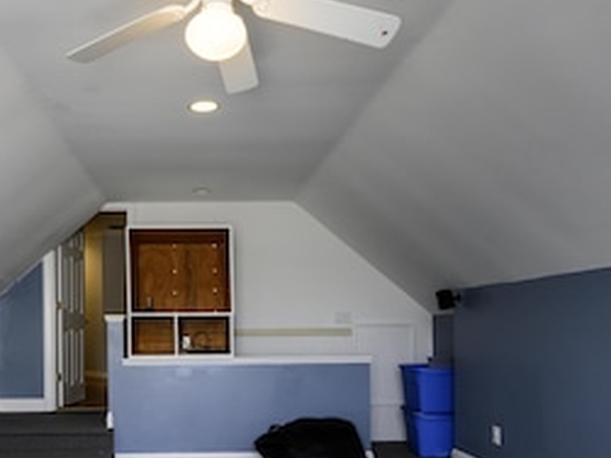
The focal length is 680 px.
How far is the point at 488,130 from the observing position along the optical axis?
3.43m

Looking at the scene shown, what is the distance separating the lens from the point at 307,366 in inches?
218

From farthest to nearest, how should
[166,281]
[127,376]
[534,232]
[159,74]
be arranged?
[166,281], [127,376], [534,232], [159,74]

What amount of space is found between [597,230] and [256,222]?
364 centimetres

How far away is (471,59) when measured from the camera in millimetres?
3074

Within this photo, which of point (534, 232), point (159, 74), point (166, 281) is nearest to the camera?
point (159, 74)

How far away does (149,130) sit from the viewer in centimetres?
421

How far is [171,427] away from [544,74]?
3.73 m

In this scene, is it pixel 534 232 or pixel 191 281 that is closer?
pixel 534 232

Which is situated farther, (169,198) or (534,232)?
(169,198)

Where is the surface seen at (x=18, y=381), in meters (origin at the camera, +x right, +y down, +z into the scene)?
(-2.89, 1.51, 6.33)

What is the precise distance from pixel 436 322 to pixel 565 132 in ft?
12.8

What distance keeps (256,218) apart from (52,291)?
7.14 ft

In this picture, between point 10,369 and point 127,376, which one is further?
point 10,369

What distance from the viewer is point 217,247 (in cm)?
644

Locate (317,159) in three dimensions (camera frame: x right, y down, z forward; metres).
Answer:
(0.05, -0.47, 5.14)

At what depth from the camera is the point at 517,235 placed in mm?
4251

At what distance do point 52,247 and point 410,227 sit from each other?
3347 millimetres

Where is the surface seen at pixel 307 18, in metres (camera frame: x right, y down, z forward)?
(-0.01, -0.64, 2.32)

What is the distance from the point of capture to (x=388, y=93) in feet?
12.3

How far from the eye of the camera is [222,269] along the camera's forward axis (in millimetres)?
6410

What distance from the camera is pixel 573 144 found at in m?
3.12

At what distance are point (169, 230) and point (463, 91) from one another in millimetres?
3688
